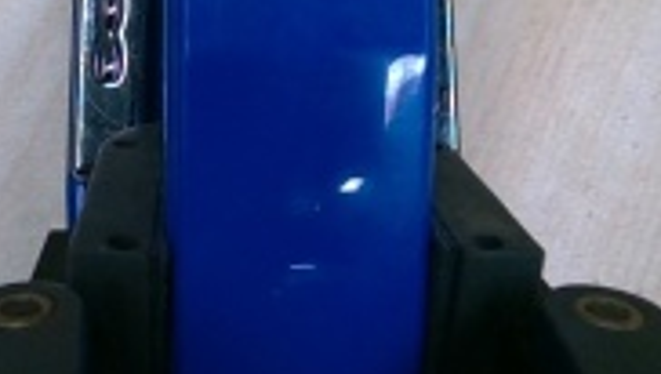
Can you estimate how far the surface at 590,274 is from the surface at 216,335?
72 mm
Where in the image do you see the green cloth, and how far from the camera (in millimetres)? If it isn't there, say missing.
missing
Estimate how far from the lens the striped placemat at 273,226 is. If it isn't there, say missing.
missing
